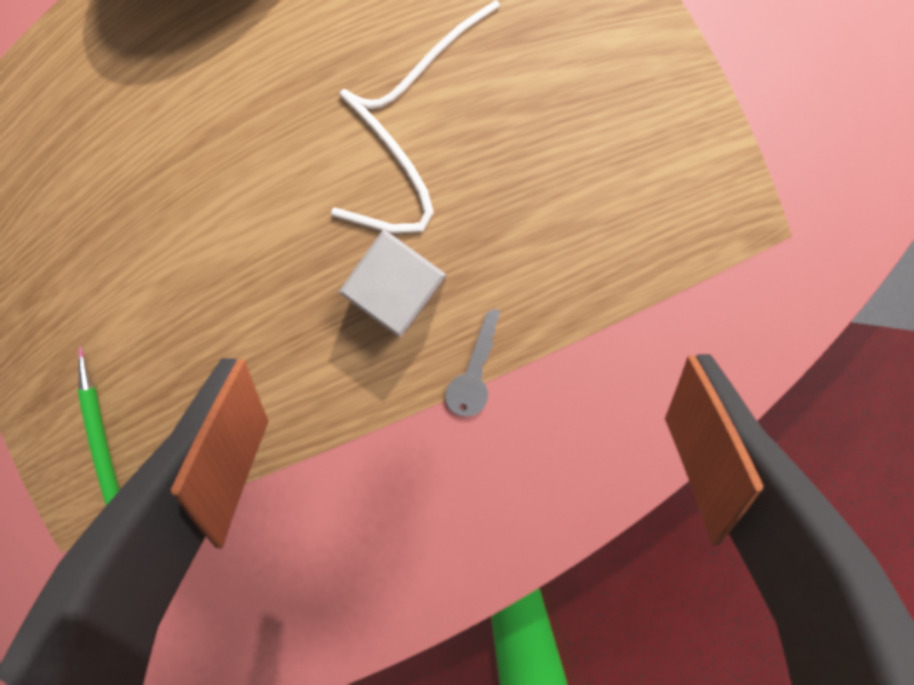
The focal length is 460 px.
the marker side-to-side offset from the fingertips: Left 0.22 m
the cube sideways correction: Left 0.03 m
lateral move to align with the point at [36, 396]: Left 0.29 m
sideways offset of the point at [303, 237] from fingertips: Left 0.08 m
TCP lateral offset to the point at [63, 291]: Left 0.25 m
